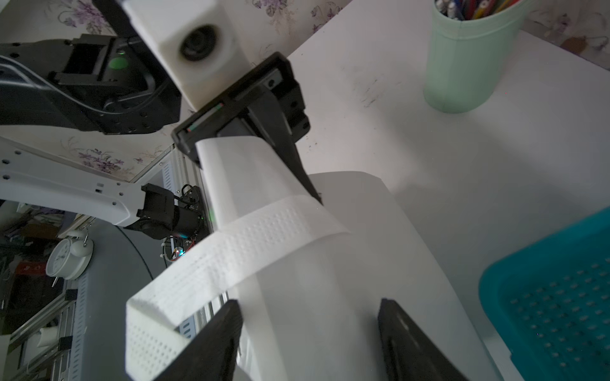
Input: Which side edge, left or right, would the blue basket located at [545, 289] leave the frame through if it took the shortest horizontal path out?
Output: right
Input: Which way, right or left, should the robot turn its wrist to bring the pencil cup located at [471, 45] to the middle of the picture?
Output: right
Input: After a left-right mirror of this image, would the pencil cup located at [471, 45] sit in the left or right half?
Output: left
